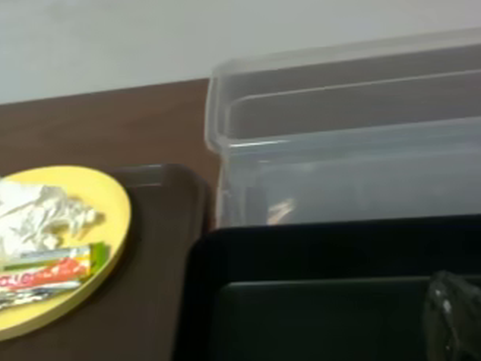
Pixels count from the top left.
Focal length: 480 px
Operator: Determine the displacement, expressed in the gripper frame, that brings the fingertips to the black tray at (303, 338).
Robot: 7.0 cm to the right, 14.4 cm down, 13.0 cm forward
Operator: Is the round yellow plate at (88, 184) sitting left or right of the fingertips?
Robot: Left
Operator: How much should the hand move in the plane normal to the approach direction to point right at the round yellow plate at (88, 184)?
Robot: 8.2 cm to the left, 13.3 cm down
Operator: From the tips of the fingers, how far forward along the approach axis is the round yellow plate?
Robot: 29.0 cm
